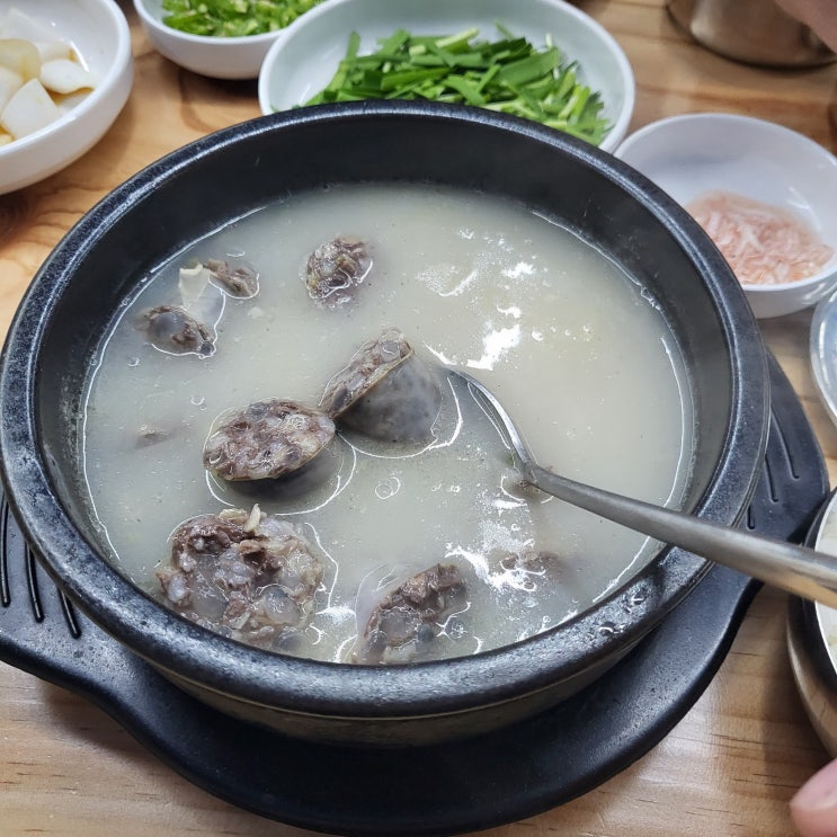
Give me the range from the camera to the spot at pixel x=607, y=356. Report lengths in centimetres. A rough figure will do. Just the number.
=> 30
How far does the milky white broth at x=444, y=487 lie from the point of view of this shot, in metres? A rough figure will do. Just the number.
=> 0.28
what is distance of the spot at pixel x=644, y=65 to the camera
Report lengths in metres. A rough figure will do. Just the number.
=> 0.41
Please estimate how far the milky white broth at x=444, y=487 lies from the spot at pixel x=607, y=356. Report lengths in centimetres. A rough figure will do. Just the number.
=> 5
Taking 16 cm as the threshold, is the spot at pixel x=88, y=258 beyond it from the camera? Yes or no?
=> Yes
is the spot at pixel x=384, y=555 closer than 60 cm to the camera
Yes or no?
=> Yes
